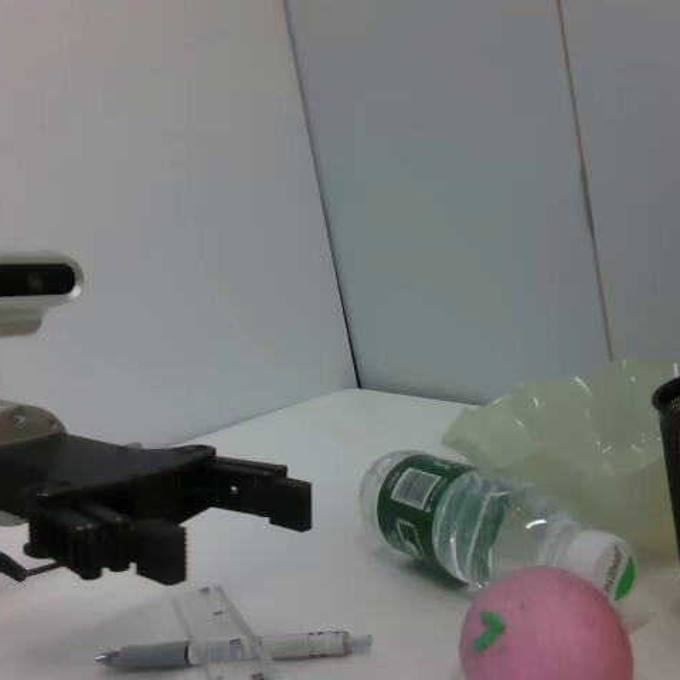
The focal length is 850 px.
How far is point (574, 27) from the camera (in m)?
0.619
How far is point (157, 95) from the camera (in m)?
0.879
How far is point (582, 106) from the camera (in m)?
0.630
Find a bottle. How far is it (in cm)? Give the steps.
Position in the image: (479, 524)
Edge pixels: (477, 588), (516, 481)
Size in pixels = sqrt((516 - 477)**2 + (588 - 481)**2) = 114 px
Actual size ~ 5.7 cm
Distance from the camera = focal length * actual size / size in pixels = 850 * 5.7 / 114 = 42.5 cm
